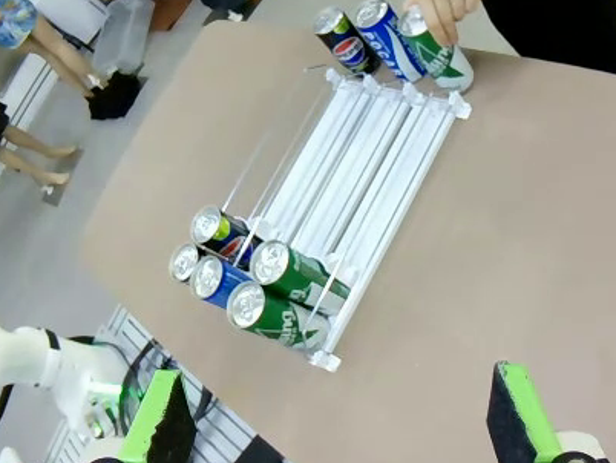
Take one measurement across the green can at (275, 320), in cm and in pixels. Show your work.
Actual span ≈ 4.4 cm
Opposite edges: (268, 336), (286, 300)
Span in pixels = √((286 − 268)² + (336 − 300)²) = 40 px
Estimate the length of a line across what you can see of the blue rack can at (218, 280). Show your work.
Actual span ≈ 5.1 cm
Opposite edges: (206, 300), (229, 263)
Span in pixels = √((229 − 206)² + (300 − 263)²) = 44 px
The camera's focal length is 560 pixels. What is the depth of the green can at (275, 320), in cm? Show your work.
Depth = focal length × actual span / span in pixels = 560 × 4.4 / 40 = 61.6 cm
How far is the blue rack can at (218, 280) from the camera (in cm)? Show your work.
Depth = focal length × actual span / span in pixels = 560 × 5.1 / 44 = 64.9 cm
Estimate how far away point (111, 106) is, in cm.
284.6
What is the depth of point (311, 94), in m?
0.884
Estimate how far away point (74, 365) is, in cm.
93.9
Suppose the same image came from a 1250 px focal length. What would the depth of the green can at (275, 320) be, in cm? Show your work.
Depth = focal length × actual span / span in pixels = 1250 × 4.4 / 40 = 137.5 cm
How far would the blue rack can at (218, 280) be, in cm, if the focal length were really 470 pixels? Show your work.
Depth = focal length × actual span / span in pixels = 470 × 5.1 / 44 = 54.5 cm
